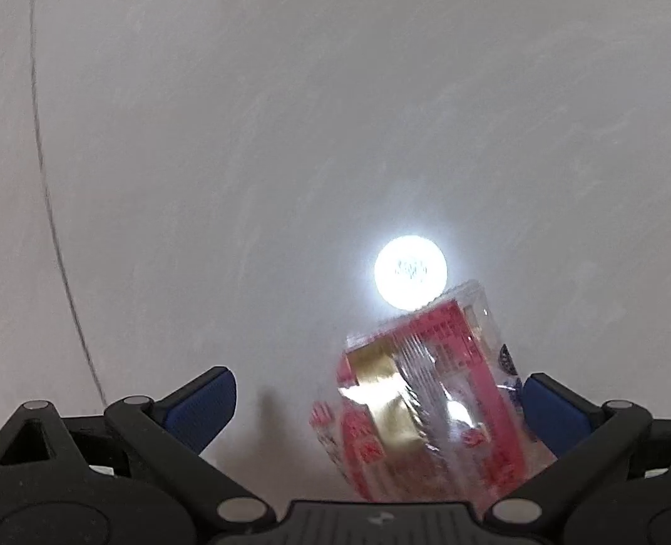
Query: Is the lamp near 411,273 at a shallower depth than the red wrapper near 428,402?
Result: no
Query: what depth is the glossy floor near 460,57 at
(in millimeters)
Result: The depth is 167 mm.
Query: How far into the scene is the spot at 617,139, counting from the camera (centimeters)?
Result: 14.6 cm or so.
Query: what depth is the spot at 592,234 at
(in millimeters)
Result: Maybe 141 mm.
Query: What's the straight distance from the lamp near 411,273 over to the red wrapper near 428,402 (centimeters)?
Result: Roughly 5.4 cm in a straight line.
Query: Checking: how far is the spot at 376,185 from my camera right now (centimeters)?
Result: Its depth is about 16.3 cm.
